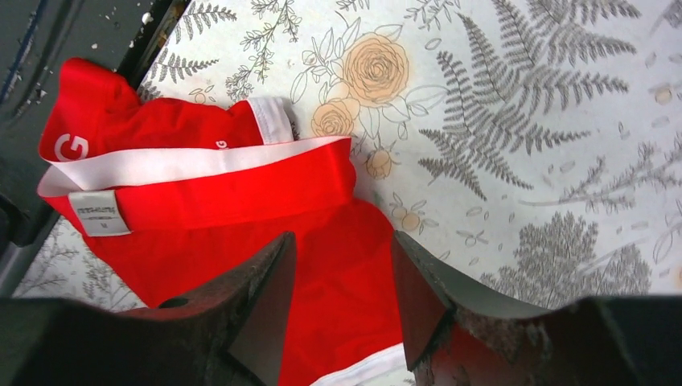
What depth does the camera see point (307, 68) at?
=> Close to 21.4 centimeters.
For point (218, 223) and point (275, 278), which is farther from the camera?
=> Point (218, 223) is further.
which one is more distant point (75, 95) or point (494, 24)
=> Point (75, 95), it's more distant.
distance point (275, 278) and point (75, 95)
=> I get 21.9 centimeters.
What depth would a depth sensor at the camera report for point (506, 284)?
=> 23.5 centimeters or so.
